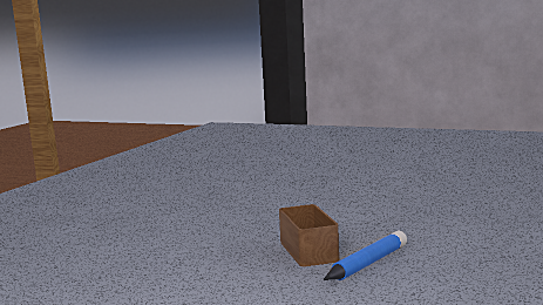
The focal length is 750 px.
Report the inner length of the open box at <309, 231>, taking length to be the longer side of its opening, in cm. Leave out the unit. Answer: 6.9
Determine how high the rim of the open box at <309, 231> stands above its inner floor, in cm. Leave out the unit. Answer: 3.1
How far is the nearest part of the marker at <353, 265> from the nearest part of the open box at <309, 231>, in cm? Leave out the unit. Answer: 1.7
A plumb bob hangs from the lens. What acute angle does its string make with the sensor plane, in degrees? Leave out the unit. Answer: 12
